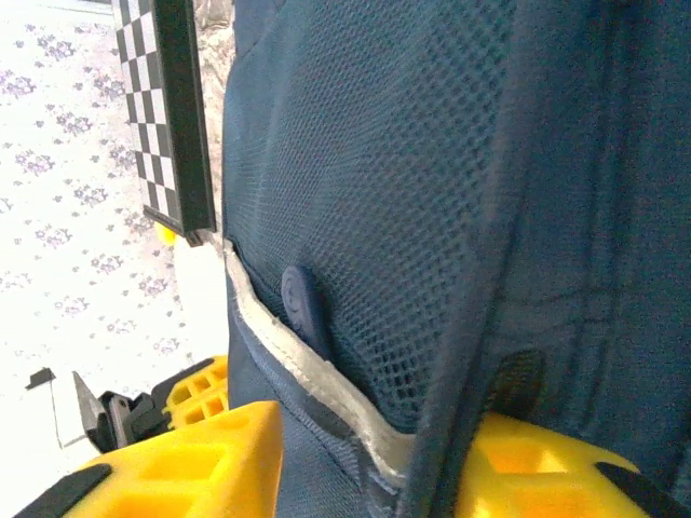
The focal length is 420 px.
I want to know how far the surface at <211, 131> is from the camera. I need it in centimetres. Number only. 50.4
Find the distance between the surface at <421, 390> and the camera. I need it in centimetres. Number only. 7.2
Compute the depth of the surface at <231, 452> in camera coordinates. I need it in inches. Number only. 2.7
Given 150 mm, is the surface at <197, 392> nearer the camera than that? No.
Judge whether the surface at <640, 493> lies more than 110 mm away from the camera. No.
